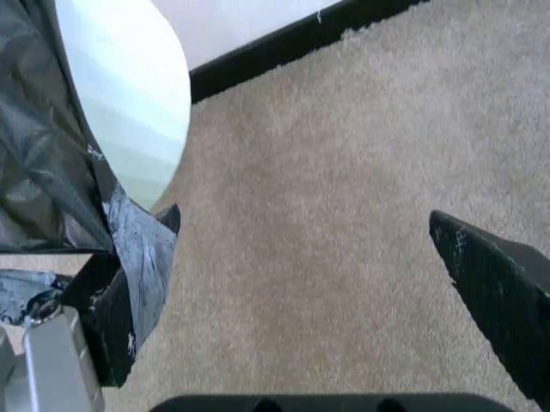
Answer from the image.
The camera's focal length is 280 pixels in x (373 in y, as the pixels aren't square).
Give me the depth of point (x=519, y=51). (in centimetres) 40.5 cm
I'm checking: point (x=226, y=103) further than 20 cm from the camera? yep
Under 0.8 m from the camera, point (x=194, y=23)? yep
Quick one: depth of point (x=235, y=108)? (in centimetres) 52.3 cm
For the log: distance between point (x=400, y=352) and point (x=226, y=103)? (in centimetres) 42.0 cm
